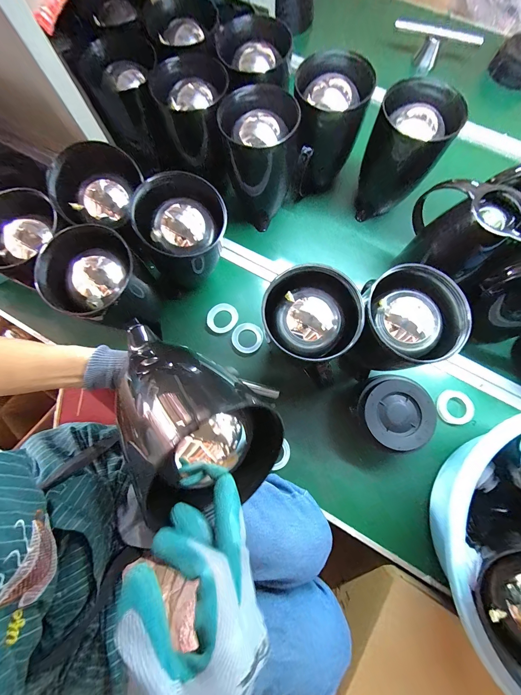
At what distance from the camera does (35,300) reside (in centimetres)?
62.3

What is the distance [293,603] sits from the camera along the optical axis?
1.123 feet

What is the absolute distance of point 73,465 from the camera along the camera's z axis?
38.6 centimetres

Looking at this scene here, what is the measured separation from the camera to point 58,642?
31.2cm

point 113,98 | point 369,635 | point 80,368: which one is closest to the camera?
point 80,368

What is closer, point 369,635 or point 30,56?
point 30,56

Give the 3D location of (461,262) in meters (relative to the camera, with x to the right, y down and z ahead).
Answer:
(0.316, -0.133, 0.420)

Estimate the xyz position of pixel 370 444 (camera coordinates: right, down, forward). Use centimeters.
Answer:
(19.8, 17.5, 48.1)

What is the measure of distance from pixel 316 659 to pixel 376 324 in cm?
40.3

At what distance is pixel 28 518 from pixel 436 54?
117.5 centimetres

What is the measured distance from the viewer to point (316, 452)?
495 mm

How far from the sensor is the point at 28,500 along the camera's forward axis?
261 mm

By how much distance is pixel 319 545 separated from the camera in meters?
0.350

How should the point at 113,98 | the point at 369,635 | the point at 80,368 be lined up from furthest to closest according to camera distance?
the point at 113,98
the point at 369,635
the point at 80,368

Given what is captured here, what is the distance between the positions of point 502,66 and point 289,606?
1225 mm

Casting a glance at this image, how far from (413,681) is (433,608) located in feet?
0.337

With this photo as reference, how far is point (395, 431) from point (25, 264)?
59.5 cm

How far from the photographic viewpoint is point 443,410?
1.588 ft

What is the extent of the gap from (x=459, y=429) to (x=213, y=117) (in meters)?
0.683

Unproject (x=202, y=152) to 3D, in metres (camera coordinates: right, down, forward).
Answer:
(-0.118, -0.401, 0.549)

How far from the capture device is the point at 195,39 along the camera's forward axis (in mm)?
499

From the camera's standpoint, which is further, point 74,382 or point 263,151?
point 263,151

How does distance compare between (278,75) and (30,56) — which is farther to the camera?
(278,75)
